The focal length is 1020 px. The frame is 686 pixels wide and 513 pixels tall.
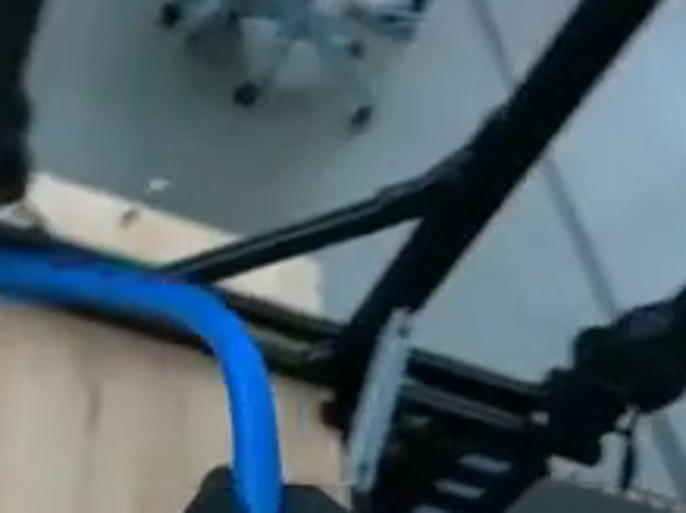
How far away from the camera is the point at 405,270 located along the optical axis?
84.9 cm

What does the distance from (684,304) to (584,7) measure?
29.6 cm

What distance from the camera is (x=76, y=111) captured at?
245.6 centimetres

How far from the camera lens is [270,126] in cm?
282.5

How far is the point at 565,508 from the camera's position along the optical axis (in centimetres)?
228.4

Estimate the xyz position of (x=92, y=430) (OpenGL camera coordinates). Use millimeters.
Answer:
(-192, -133, -755)

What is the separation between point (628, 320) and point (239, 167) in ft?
5.735

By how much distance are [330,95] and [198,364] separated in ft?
7.630

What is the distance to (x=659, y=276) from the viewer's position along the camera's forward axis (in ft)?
10.616

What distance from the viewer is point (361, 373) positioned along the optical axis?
90.6 centimetres

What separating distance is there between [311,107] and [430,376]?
2.107 metres

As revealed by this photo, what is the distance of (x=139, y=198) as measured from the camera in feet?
7.608

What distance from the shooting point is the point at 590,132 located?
3821 mm

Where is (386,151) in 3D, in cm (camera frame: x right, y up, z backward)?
(11.2, 29.6, -303.9)

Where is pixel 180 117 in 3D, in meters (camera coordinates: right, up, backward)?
(-0.428, 0.360, -2.650)

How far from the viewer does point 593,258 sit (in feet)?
10.274

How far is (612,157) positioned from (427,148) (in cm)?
88.6
